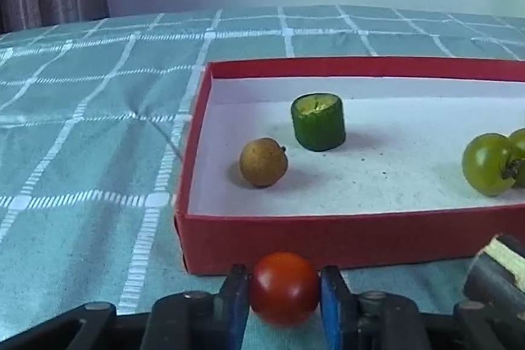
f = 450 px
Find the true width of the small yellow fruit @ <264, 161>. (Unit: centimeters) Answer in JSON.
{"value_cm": 2.6}
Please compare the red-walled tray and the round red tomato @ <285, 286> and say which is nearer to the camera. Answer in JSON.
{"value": "round red tomato"}
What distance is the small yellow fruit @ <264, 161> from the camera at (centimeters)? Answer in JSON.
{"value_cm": 23.7}
